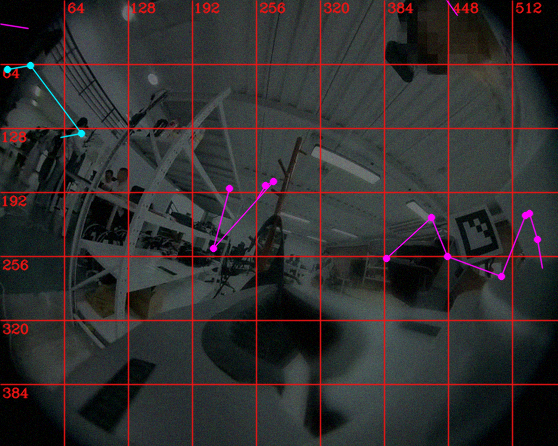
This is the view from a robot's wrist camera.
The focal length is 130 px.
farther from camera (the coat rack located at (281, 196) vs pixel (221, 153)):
pixel (221, 153)
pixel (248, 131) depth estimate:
201cm
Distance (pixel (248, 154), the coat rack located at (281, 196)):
254cm
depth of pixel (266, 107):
136cm
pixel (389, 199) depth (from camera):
258cm
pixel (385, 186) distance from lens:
228cm
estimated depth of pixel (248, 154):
265cm
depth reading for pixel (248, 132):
205cm
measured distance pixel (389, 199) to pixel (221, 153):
352cm
